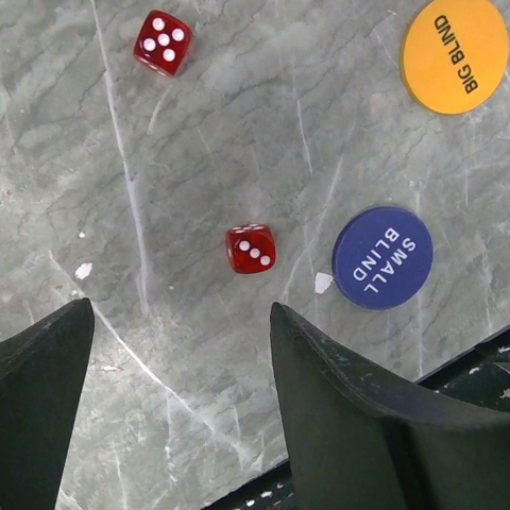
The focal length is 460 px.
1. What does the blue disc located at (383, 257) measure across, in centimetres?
4.8 centimetres.
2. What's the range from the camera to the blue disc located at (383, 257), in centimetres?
20.7 centimetres.
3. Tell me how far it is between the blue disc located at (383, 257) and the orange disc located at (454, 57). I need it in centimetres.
8.9 centimetres.
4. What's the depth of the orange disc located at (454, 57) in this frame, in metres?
0.191 metres.
